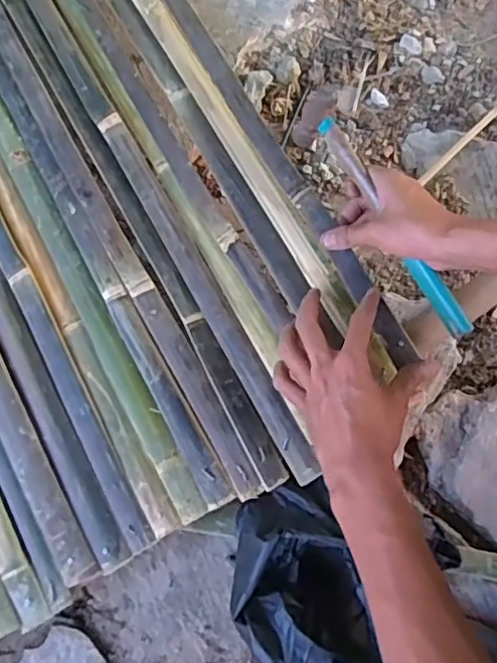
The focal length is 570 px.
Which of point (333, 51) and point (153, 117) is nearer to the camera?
point (153, 117)

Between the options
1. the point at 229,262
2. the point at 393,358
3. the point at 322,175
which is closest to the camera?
the point at 393,358

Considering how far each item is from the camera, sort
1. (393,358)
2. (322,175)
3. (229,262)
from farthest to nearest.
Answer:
(322,175) → (229,262) → (393,358)

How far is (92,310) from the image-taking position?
63.0cm

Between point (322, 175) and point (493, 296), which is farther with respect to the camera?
point (322, 175)

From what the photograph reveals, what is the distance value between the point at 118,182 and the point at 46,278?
130 mm

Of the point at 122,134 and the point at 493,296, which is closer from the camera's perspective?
the point at 493,296

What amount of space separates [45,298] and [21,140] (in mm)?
197

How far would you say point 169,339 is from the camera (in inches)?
23.65

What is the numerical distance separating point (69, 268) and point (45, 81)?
9.43 inches

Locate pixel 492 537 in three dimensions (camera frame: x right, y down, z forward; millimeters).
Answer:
(249, 207, 588)

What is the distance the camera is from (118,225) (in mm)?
626

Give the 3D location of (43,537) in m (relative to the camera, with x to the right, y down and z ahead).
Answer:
(-0.196, 0.196, 0.597)

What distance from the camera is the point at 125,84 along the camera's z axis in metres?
0.66

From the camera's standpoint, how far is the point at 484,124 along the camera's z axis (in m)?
0.67

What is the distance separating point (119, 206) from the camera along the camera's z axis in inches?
24.82

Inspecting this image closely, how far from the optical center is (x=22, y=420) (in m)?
0.61

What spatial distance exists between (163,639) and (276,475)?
0.21m

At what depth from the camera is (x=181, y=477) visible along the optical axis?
0.58 metres

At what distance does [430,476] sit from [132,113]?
524 millimetres

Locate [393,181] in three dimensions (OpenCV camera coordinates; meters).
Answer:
(0.139, -0.144, 0.524)

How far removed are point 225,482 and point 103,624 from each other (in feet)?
0.67

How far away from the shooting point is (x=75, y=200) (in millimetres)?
640
